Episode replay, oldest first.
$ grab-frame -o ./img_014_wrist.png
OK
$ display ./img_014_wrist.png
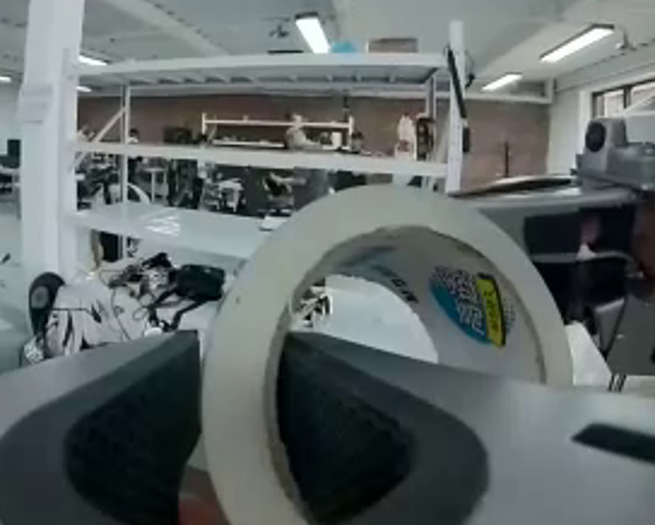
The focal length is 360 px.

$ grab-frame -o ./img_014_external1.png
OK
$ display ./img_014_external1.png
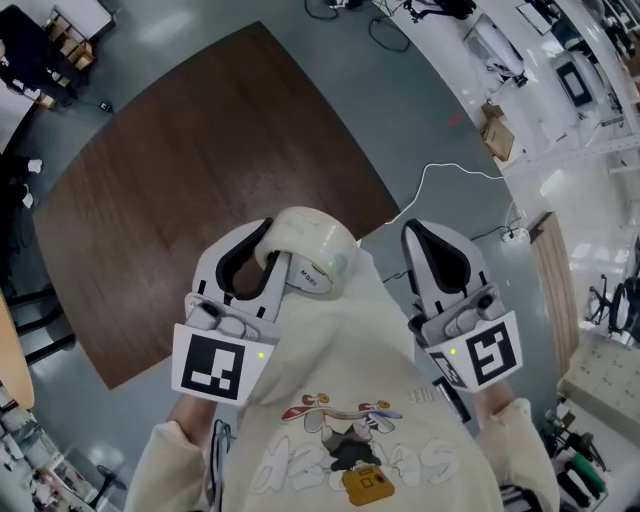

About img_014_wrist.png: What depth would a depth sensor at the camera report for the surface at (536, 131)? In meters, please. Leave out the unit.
5.61
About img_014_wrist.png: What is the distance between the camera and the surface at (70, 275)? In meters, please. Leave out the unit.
1.95
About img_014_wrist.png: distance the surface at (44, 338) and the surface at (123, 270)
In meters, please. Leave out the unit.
0.59
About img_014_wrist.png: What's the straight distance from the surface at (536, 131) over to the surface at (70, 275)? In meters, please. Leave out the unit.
6.58
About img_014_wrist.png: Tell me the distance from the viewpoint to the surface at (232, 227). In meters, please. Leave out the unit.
1.96
